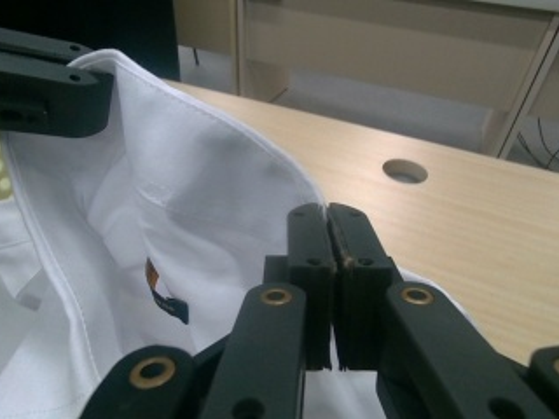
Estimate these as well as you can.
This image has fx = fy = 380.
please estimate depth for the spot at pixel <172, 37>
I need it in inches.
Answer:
54.3 inches
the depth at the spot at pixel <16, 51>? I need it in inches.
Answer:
4.1 inches
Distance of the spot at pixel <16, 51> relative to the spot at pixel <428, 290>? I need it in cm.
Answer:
12.0 centimeters
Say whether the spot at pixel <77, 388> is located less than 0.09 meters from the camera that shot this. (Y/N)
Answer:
N
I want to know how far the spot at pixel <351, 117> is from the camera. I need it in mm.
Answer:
2094 millimeters
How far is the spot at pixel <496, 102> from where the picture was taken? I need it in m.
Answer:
1.448 meters
